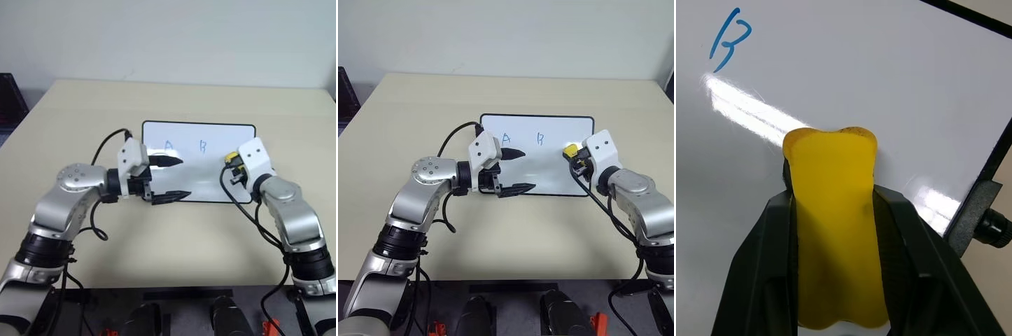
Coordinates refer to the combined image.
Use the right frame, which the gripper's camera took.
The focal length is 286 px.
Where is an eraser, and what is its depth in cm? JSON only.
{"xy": [833, 230], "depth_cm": 9.3}
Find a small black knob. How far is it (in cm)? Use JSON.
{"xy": [995, 229], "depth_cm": 10.4}
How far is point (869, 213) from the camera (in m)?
0.095
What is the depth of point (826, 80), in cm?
12.7
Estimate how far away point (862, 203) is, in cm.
9.6
